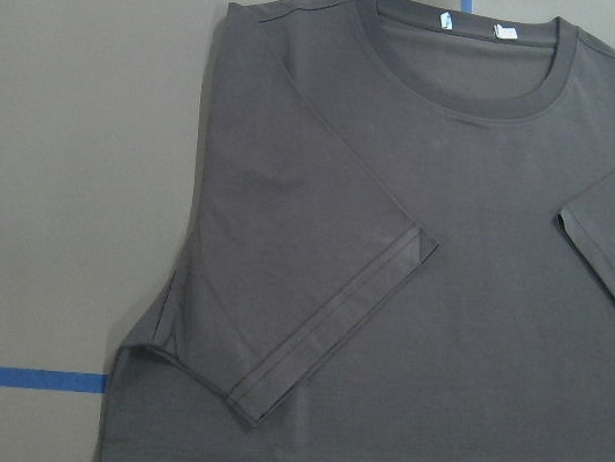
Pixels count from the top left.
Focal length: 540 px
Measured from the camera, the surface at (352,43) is 0.417 metres away.
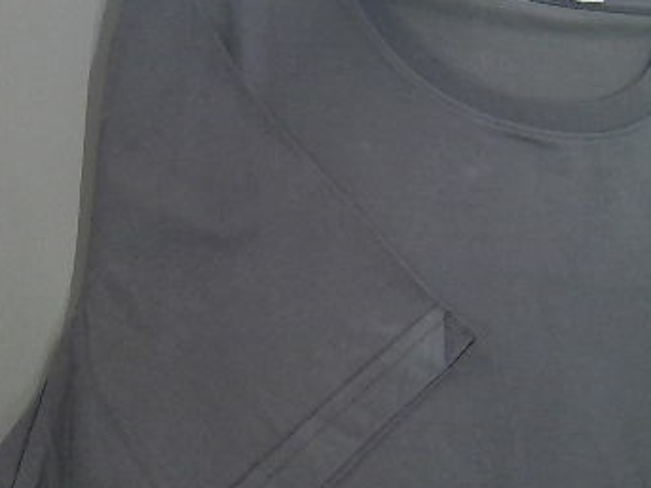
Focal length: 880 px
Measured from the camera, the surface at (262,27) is 0.411 metres away.
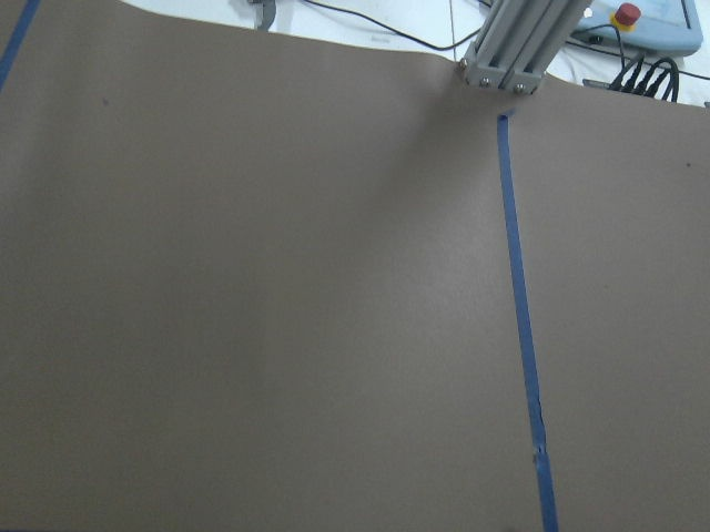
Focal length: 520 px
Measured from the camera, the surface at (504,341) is 0.363 metres away.
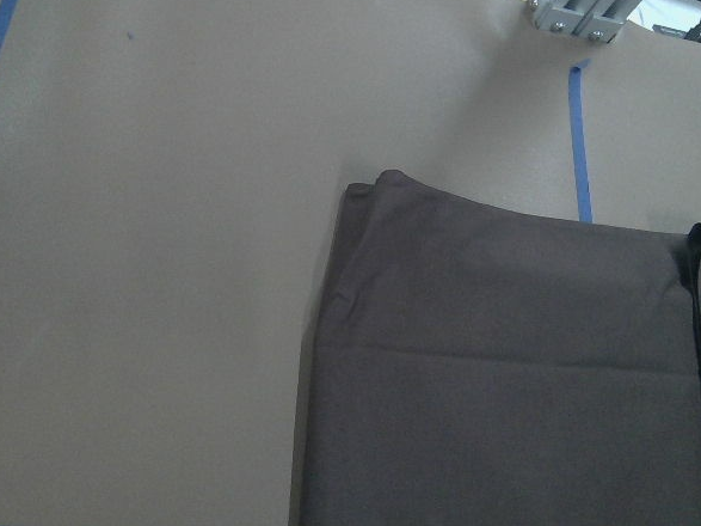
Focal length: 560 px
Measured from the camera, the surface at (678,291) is 0.379 metres away.
